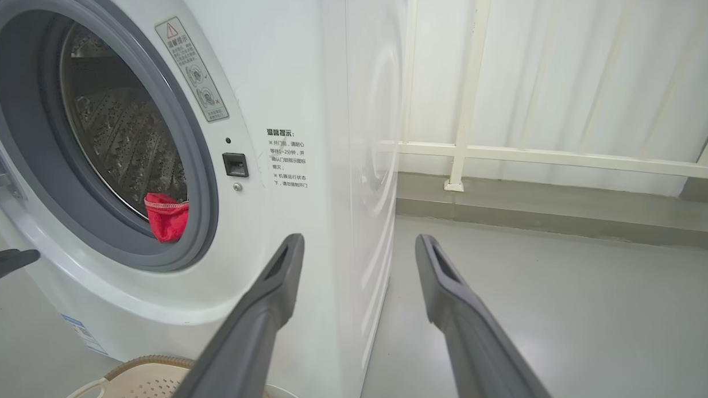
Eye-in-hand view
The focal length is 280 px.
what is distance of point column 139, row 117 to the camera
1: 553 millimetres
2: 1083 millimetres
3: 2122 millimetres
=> 1: 553 millimetres
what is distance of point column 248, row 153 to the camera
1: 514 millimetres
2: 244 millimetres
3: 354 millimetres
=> 2: 244 millimetres
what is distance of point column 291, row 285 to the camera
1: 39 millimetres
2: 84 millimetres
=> 2: 84 millimetres
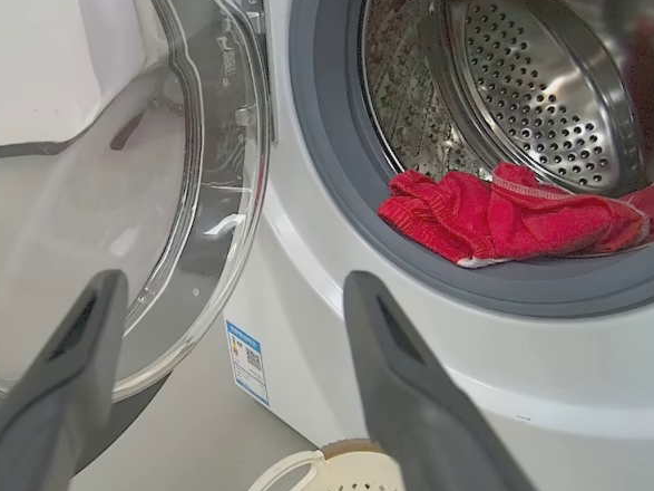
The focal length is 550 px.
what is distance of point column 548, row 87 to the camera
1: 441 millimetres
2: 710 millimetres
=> 2: 710 millimetres
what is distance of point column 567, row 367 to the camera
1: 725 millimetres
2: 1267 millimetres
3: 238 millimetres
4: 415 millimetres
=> 4: 415 millimetres
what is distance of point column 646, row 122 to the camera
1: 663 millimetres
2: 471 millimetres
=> 1: 663 millimetres
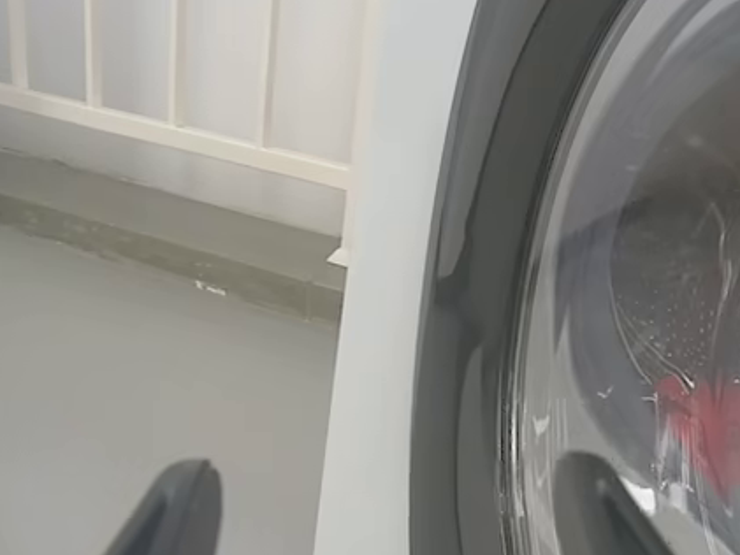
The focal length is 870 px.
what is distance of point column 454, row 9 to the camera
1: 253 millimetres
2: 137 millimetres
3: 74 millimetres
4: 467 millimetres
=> 4: 467 millimetres
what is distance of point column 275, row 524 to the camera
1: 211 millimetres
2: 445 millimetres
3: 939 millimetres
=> 3: 939 millimetres
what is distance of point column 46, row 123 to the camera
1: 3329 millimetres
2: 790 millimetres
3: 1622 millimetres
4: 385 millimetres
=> 3: 1622 millimetres
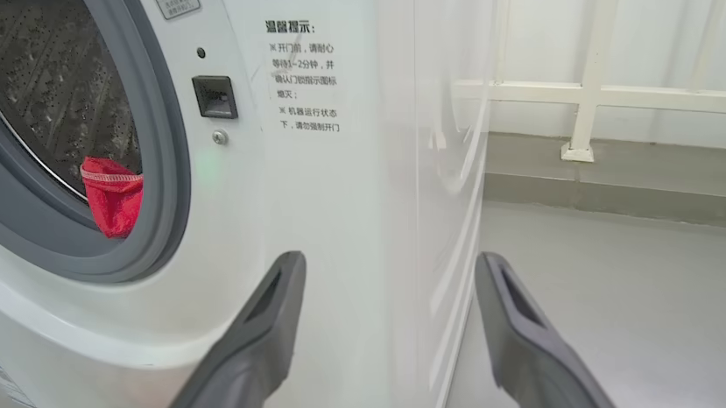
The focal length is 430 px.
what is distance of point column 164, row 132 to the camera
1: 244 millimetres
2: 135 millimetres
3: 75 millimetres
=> 1: 244 millimetres
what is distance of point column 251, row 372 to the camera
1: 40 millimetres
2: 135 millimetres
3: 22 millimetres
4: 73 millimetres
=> 4: 73 millimetres
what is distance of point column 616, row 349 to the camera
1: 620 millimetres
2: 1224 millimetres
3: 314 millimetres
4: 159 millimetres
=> 1: 620 millimetres
